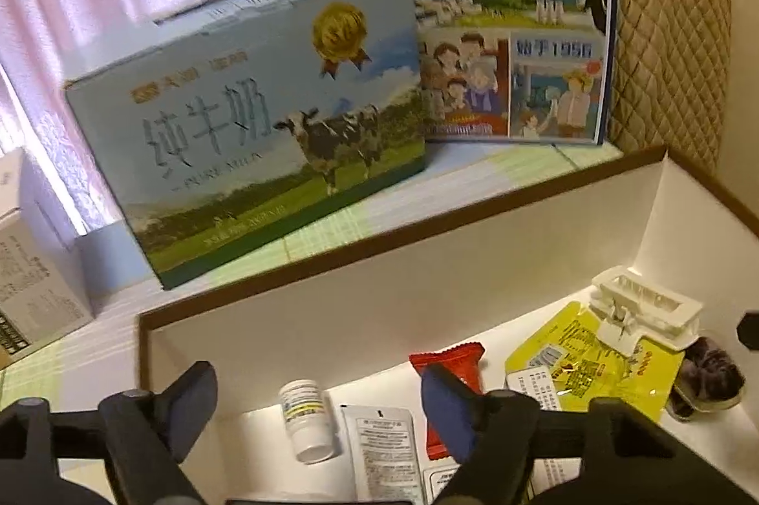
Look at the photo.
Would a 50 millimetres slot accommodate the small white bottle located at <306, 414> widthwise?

yes

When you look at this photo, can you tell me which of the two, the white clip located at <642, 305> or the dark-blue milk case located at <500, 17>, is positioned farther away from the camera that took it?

the dark-blue milk case

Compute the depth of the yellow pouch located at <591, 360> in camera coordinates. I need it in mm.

270 millimetres

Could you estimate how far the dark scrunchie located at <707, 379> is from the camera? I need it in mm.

214 millimetres

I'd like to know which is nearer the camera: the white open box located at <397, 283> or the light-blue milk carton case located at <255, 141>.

the white open box

